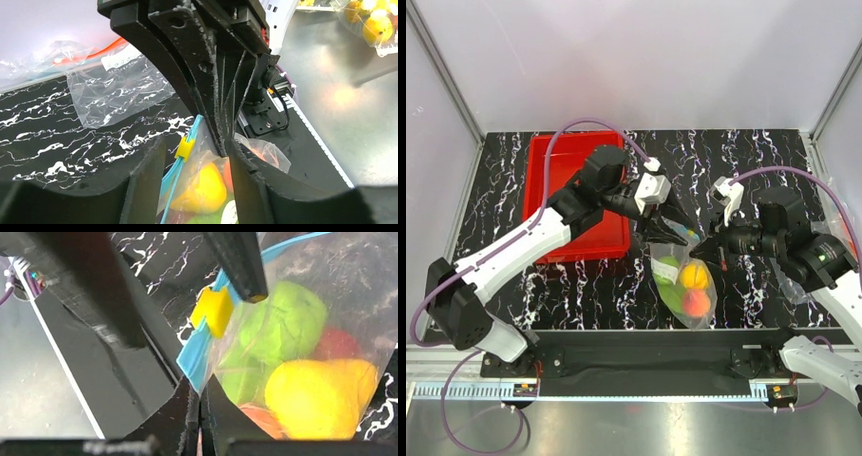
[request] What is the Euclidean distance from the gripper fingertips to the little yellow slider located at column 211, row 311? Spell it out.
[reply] forty-eight millimetres
